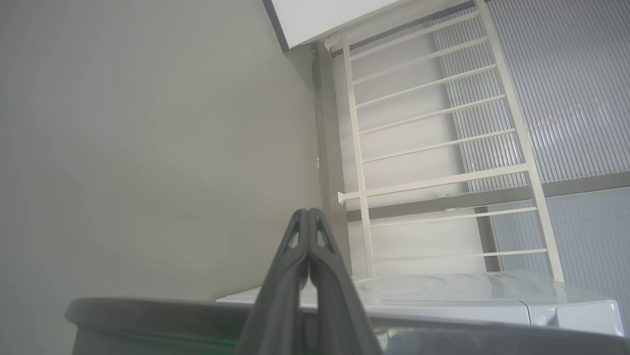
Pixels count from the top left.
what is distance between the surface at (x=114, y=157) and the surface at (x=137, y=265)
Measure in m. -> About 0.228 m
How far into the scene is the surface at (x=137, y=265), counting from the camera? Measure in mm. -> About 475 mm
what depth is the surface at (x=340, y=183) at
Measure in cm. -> About 127.4 cm
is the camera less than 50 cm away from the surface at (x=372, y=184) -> No
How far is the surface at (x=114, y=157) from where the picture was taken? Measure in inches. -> About 19.0 in
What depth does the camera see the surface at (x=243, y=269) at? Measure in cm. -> About 71.6 cm
